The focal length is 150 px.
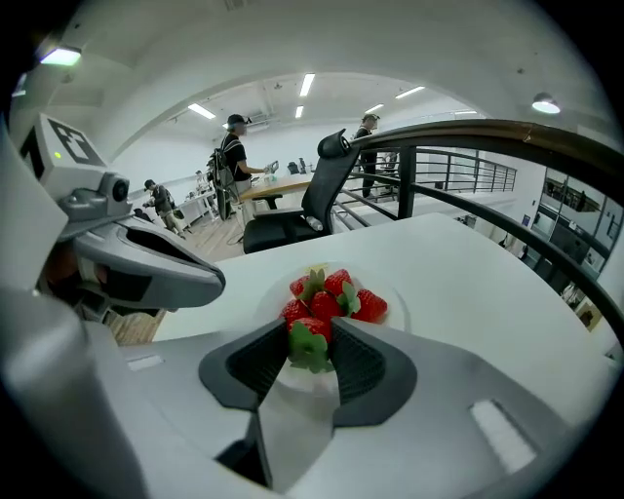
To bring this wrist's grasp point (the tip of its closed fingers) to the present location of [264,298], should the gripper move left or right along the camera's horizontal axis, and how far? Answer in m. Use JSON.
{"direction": "left", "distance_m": 0.048}

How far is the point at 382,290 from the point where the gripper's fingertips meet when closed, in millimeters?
92

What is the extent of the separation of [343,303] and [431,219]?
306mm

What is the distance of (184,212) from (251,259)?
4.97 meters

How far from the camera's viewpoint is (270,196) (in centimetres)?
109.2

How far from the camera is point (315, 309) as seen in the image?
11.2 cm

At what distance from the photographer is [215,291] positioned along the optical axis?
0.10 meters

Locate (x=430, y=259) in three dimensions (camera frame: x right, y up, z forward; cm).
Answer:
(17.2, -1.8, 17.7)

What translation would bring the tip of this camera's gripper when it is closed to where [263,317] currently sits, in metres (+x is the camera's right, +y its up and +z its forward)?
(-0.043, -0.022, 0.037)

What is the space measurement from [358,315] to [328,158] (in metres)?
1.10

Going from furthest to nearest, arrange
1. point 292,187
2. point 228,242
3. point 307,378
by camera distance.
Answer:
1. point 228,242
2. point 292,187
3. point 307,378

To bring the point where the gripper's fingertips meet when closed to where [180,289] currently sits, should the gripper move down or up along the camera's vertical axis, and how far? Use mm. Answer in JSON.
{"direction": "up", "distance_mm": 25}

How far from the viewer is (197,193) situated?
3.87m

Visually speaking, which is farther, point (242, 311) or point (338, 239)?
point (338, 239)

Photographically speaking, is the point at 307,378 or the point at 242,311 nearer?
the point at 307,378

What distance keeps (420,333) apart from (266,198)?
3.890ft

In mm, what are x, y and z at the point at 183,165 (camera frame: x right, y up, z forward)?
(-3818, 2471, 3227)

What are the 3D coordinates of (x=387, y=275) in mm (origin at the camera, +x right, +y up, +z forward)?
(96, -35, 170)

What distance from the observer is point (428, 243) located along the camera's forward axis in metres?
0.21

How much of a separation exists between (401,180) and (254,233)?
836mm

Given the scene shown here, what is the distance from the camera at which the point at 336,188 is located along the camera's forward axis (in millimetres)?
789

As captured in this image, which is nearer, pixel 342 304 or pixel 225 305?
pixel 342 304

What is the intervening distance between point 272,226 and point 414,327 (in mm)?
950

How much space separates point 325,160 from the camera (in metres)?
1.00

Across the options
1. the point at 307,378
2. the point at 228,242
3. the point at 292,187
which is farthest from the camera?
the point at 228,242

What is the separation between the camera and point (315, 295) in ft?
0.39

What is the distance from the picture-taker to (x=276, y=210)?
660 millimetres
